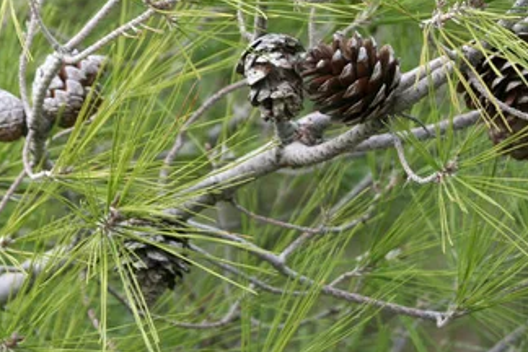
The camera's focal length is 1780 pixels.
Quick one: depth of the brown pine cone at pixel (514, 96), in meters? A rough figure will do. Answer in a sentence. The depth of the brown pine cone at pixel (514, 96) is 1.04 meters.
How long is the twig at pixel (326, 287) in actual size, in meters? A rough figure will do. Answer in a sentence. The actual length of the twig at pixel (326, 287) is close to 0.17 meters.
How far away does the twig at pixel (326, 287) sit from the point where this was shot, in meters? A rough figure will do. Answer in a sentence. Seen from the camera, the twig at pixel (326, 287) lies at a depth of 1.17 meters.
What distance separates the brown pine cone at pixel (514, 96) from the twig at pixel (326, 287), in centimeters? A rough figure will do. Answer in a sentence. The segment joining the brown pine cone at pixel (514, 96) and the twig at pixel (326, 287) has a length of 21 centimeters.
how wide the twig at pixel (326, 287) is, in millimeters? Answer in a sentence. For the twig at pixel (326, 287), the width is 6 millimeters.
